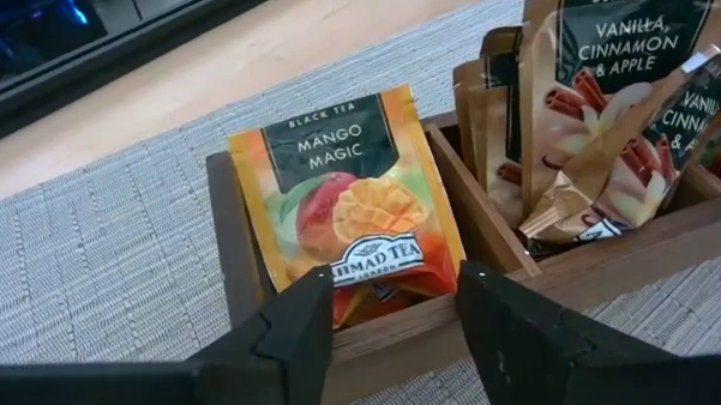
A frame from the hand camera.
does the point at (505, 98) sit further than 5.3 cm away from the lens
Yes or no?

Yes

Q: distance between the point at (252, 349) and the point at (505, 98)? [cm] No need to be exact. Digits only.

11

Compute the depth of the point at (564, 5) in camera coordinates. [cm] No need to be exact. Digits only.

11

